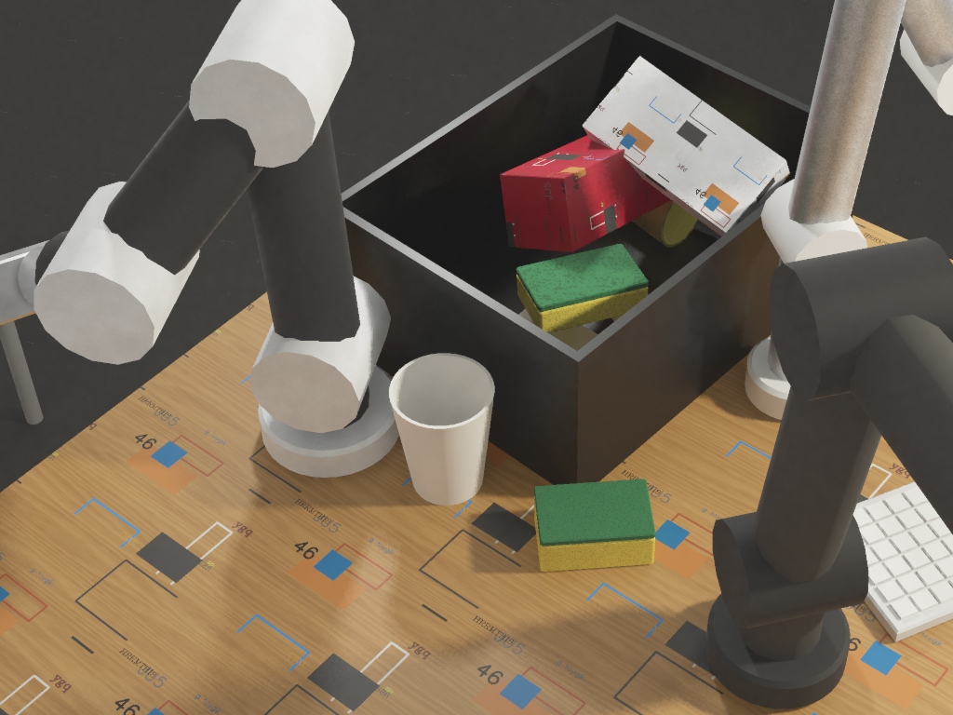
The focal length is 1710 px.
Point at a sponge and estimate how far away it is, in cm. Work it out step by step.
Pixel: (594, 525)
Edge pixels: (536, 529), (653, 520)
Apparent span = sqrt((653 - 536)^2 + (529 - 520)^2) = 117 px
Real span ≈ 9.7 cm
Distance from the camera = focal length * real span / apparent span = 1710 * 9.7 / 117 = 141.8 cm
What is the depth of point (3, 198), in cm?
330.1
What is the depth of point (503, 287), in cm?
168.9
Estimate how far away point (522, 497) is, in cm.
149.8
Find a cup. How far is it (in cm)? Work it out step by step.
Pixel: (443, 402)
Edge pixels: (441, 353), (441, 505)
Apparent span = 505 - 353 = 152 px
Real span ≈ 13.3 cm
Distance from the camera = focal length * real span / apparent span = 1710 * 13.3 / 152 = 149.6 cm
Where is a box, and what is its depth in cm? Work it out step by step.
Pixel: (573, 196)
Edge pixels: (506, 226), (634, 169)
Apparent span = sqrt((634 - 506)^2 + (226 - 169)^2) = 140 px
Real span ≈ 13.2 cm
Distance from the camera = focal length * real span / apparent span = 1710 * 13.2 / 140 = 161.2 cm
